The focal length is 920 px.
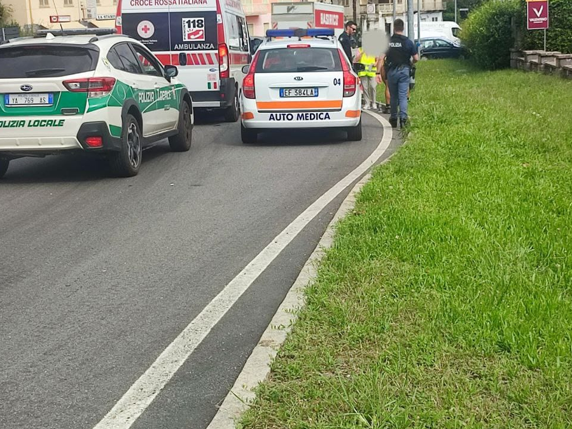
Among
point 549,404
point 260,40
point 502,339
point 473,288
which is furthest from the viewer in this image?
point 260,40

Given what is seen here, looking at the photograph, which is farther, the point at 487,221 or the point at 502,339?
the point at 487,221

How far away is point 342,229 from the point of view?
7.15 meters

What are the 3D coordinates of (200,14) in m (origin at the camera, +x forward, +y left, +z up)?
(17.76, 1.62, 3.80)

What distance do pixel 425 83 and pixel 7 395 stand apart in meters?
23.0

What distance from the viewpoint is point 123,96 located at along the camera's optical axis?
11.1 m

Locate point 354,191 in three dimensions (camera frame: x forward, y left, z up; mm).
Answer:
(8990, -671, 220)

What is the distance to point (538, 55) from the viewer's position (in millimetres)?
28553

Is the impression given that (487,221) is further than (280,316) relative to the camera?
Yes

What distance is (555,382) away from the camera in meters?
3.92

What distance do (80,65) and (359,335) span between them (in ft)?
23.0

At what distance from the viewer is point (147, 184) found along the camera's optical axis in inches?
423

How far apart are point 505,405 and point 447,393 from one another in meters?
0.26

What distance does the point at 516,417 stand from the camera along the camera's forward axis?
365 centimetres

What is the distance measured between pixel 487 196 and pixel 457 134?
4.29m

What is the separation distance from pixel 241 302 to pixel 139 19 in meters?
13.2

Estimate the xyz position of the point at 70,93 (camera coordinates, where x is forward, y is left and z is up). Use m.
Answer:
(10.57, 2.43, 1.37)

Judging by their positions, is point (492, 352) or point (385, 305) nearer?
point (492, 352)

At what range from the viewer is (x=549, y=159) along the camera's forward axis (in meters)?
10.3

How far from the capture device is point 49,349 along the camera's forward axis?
507 cm

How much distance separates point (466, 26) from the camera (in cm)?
3833

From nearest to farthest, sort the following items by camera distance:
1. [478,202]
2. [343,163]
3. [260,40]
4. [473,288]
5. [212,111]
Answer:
[473,288] < [478,202] < [343,163] < [212,111] < [260,40]

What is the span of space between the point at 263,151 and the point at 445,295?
28.2 feet
